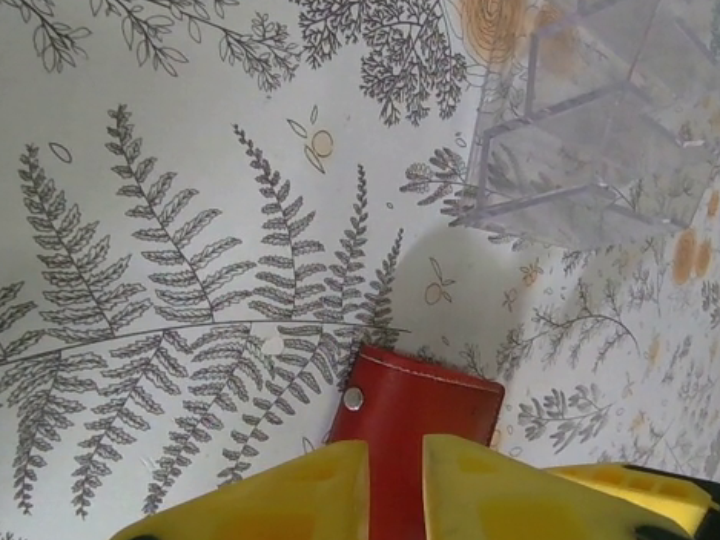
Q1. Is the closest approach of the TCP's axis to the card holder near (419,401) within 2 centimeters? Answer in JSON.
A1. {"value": false}

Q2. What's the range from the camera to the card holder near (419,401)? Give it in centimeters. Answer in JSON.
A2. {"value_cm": 18.7}

